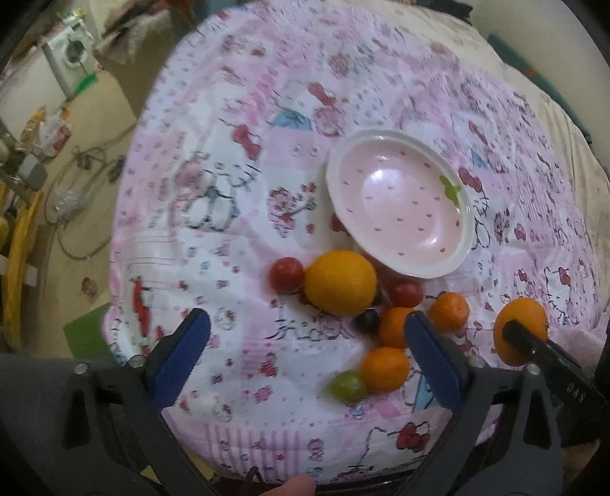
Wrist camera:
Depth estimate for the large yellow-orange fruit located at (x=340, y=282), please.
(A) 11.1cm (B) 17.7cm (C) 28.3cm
B
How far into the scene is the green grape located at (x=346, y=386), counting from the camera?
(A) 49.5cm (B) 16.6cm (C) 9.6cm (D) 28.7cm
B
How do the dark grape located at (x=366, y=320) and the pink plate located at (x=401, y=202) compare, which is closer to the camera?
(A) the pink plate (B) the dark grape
B
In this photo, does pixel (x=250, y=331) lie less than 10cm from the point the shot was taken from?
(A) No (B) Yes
A
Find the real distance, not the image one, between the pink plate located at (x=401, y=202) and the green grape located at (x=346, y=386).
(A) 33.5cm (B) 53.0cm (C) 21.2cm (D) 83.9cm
C
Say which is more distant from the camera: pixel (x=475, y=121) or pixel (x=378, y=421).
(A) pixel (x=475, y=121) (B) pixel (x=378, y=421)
A
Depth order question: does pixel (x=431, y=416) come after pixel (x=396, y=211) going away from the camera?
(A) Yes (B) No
B
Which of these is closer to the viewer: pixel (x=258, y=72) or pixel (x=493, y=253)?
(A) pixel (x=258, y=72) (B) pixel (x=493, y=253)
B
